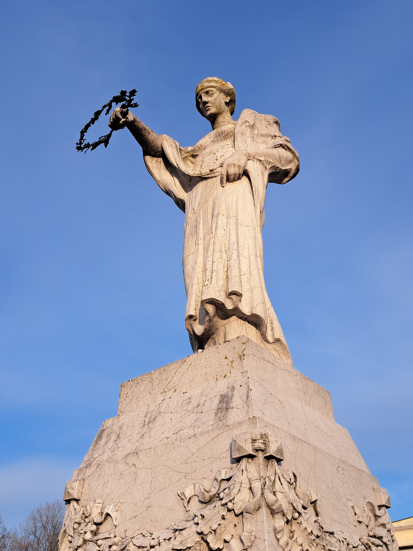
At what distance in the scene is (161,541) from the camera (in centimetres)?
380

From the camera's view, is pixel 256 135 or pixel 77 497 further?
pixel 256 135

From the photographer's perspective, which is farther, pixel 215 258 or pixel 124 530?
pixel 215 258

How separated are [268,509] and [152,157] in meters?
4.99

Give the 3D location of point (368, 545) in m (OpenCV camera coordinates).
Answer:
(1.38, 2.30, 4.61)

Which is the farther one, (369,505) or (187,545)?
(369,505)

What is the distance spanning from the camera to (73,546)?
455 centimetres

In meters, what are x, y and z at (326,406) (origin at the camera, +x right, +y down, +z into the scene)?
(1.28, 1.38, 5.74)

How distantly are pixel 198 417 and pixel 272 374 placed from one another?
0.85 meters

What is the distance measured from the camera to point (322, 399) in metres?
5.68

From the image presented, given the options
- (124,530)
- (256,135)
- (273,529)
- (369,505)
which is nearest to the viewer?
(273,529)

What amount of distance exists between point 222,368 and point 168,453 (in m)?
0.89

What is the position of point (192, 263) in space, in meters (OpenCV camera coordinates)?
(-0.16, -0.13, 6.09)

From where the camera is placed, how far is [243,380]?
4.55 m

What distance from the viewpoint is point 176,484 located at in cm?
421

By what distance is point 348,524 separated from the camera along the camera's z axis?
183 inches

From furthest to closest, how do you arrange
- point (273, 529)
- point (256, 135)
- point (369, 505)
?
1. point (256, 135)
2. point (369, 505)
3. point (273, 529)

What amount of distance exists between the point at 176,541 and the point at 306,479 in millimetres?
1189

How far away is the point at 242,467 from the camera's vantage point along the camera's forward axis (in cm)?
375

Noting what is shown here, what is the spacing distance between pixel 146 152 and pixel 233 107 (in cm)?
154

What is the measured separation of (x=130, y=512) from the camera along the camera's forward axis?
173 inches

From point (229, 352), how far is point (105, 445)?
5.12ft

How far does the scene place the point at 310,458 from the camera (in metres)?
4.50
